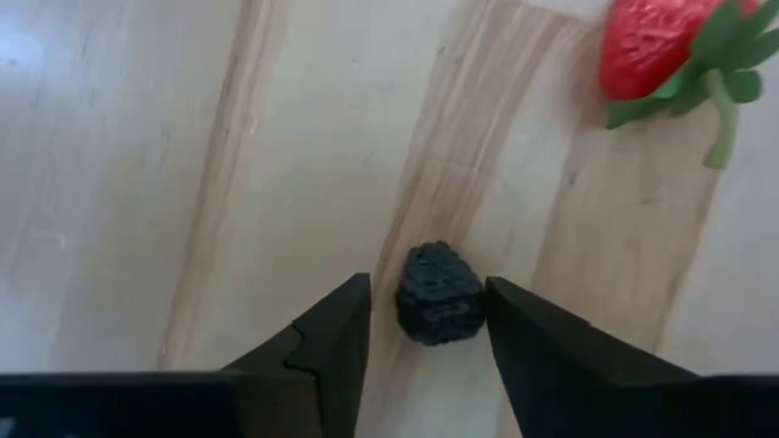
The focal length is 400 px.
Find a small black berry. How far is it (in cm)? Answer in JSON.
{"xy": [440, 292], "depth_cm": 9.4}
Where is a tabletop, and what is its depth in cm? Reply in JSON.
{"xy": [147, 183], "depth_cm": 11.1}
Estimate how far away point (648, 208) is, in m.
0.112
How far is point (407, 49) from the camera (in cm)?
11.0
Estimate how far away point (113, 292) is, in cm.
11.3
